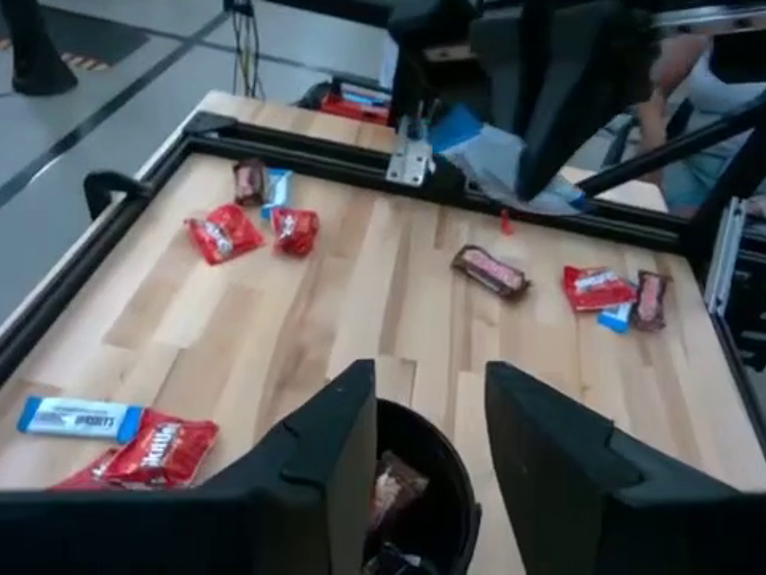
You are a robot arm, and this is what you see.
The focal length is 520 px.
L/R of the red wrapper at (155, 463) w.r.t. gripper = left
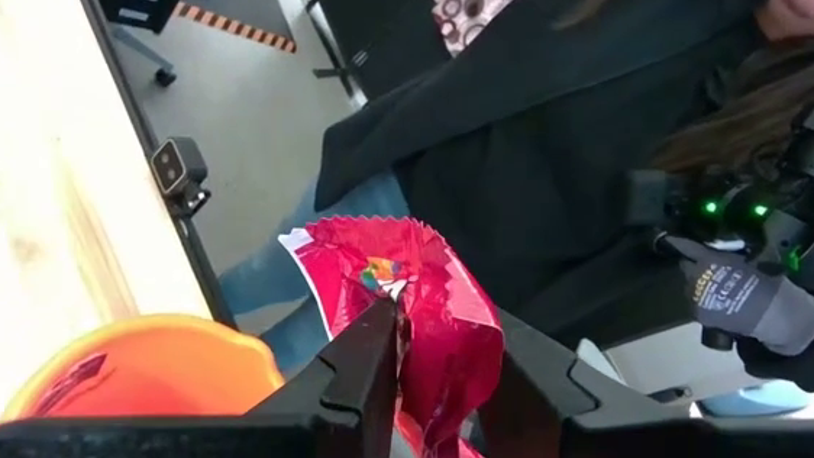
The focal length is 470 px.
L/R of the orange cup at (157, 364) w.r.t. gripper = left
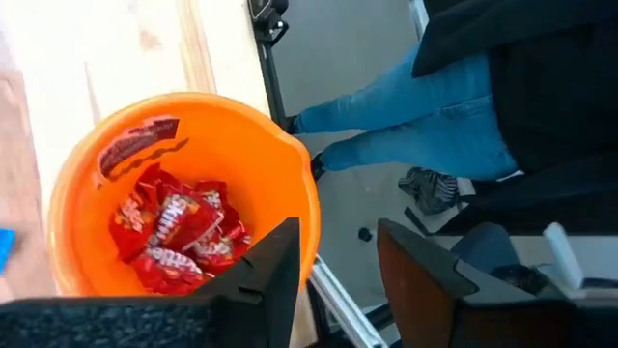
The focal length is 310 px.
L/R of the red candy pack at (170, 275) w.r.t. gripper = left
